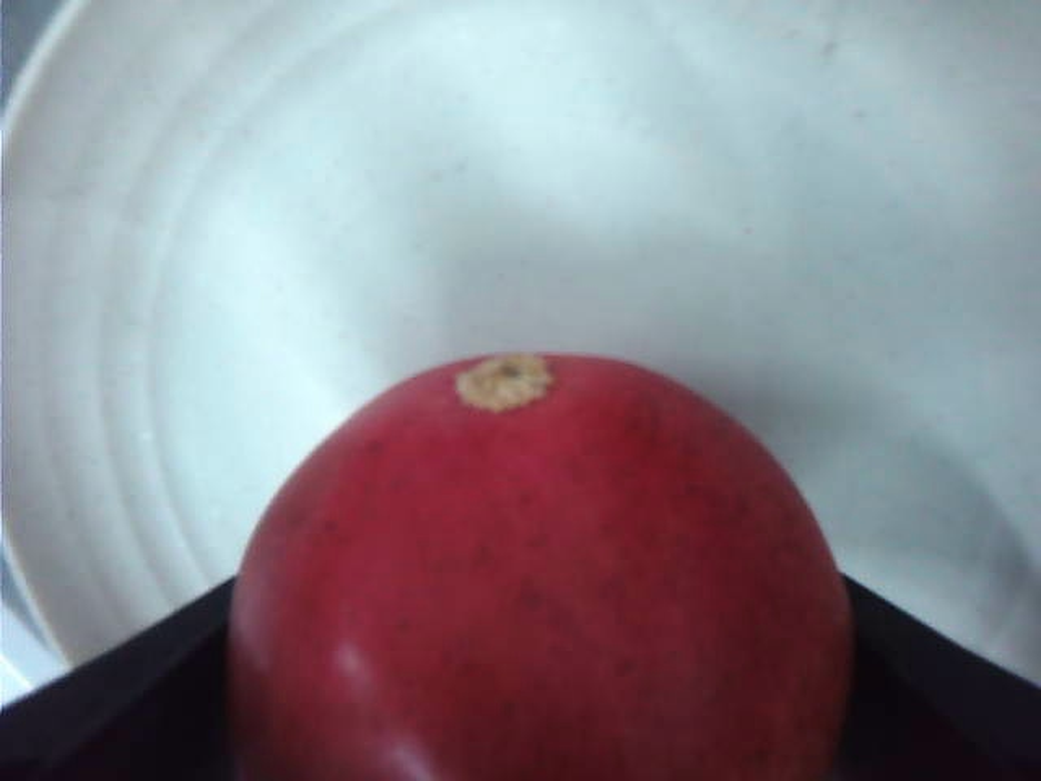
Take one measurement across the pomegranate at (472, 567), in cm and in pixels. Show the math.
Actual size ≈ 6.8 cm
Edge pixels: (241, 567), (835, 567)
Size in the image = 835 − 241 = 594 px
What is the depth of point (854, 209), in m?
0.110
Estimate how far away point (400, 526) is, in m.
0.072
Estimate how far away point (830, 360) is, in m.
0.118
